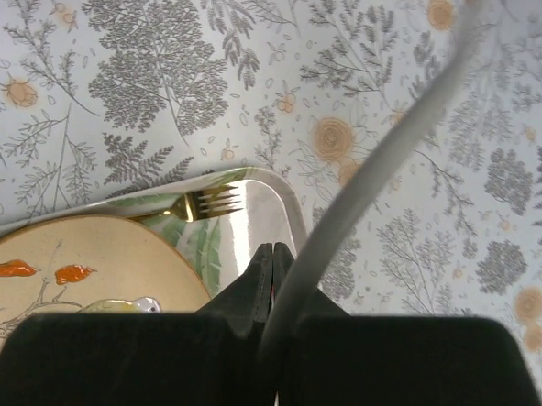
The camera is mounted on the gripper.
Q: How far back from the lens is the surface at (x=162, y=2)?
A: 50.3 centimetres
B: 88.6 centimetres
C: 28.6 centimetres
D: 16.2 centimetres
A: C
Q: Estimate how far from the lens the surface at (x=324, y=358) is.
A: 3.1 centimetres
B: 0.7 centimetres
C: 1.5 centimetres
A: A
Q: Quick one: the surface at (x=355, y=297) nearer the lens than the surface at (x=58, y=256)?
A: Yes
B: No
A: B
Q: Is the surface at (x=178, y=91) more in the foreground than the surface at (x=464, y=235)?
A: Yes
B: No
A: A
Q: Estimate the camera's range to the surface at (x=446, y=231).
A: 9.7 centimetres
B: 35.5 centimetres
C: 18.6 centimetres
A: B
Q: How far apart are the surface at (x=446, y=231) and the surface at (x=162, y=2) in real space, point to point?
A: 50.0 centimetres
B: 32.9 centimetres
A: B
